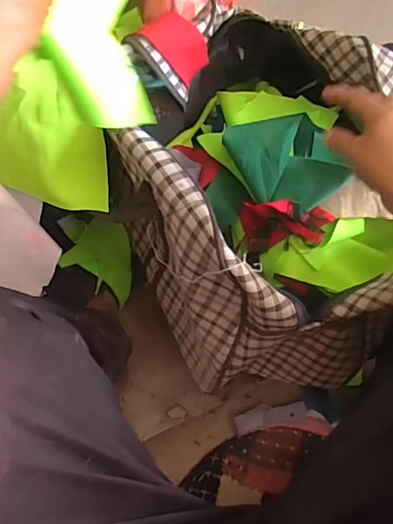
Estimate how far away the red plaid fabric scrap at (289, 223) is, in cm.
53.9
